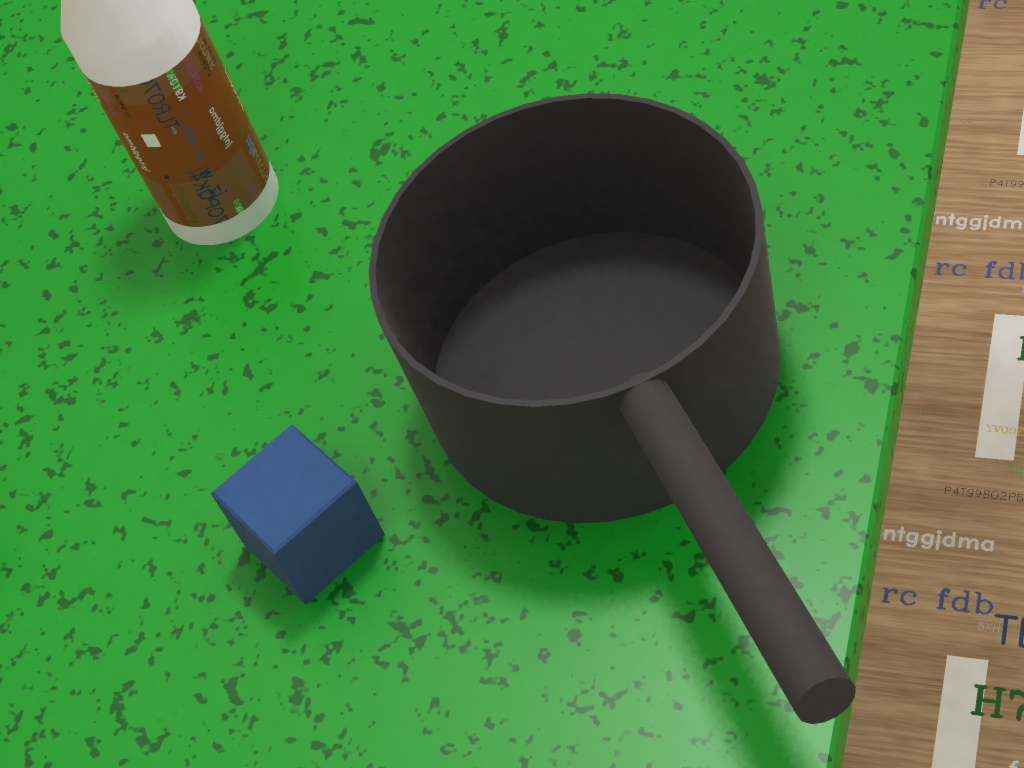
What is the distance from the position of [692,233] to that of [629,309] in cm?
4.8

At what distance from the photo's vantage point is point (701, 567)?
0.796 metres

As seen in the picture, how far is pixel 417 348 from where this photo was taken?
85.8 centimetres

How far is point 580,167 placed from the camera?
874 millimetres

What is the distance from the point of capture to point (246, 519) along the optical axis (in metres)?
0.804

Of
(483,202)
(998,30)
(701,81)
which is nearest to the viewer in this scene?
(483,202)

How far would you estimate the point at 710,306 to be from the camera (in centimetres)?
87.0

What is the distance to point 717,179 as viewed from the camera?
2.729 ft

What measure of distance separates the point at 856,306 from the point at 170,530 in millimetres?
333

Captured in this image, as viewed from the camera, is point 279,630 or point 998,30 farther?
point 998,30

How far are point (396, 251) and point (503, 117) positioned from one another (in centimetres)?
7.8

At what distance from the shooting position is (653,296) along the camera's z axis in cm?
88.1

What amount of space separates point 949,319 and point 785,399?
0.850 meters

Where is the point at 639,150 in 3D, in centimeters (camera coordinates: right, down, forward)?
(5.8, -10.7, 85.6)

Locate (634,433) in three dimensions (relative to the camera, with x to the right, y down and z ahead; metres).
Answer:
(0.048, 0.019, 0.737)

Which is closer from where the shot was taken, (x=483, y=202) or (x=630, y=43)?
(x=483, y=202)

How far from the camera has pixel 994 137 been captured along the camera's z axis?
1.750 metres

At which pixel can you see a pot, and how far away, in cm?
[592,301], 88.7 cm
